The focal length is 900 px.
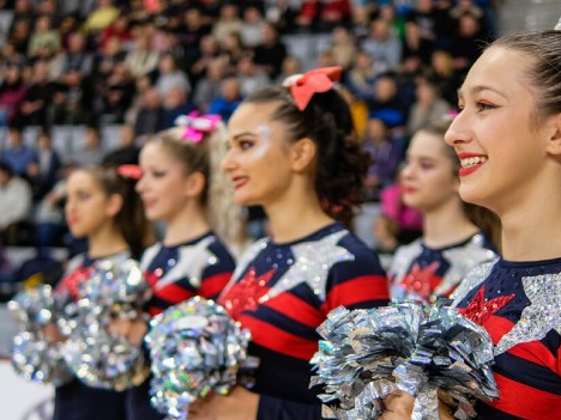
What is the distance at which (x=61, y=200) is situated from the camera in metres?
7.77

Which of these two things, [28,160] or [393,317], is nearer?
[393,317]

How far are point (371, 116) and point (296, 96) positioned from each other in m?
5.48

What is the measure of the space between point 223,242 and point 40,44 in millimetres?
8581

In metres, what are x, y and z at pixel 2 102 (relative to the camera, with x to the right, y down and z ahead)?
(-3.07, -1.19, 10.07)

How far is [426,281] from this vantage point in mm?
2877

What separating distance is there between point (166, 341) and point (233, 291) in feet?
0.92

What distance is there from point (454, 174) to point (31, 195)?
6306 millimetres

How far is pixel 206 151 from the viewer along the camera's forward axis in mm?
2831

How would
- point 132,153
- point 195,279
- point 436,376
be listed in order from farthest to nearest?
1. point 132,153
2. point 195,279
3. point 436,376

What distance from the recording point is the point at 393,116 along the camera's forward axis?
733 centimetres

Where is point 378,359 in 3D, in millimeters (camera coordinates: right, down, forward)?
(117, 180, 1071)

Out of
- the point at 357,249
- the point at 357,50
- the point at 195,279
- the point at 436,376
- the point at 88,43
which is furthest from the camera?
the point at 88,43

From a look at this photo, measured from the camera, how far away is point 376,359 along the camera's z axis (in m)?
1.07

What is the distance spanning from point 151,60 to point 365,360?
8800mm

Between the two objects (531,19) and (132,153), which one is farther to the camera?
(531,19)

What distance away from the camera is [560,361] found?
1065 millimetres

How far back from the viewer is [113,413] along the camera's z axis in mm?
2599

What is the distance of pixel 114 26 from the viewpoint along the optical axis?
10.4 metres

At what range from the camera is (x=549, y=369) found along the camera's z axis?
42.0 inches

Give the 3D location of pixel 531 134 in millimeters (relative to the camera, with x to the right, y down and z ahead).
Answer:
(331, -99, 1179)

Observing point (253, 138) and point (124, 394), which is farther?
point (124, 394)

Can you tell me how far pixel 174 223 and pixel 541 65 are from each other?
5.64 ft
